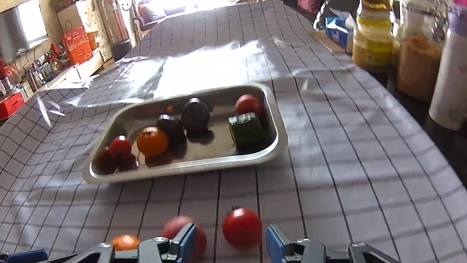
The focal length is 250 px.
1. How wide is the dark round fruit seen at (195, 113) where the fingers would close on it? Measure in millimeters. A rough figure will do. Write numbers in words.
Forty millimetres.
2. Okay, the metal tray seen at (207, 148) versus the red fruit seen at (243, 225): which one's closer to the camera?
The red fruit.
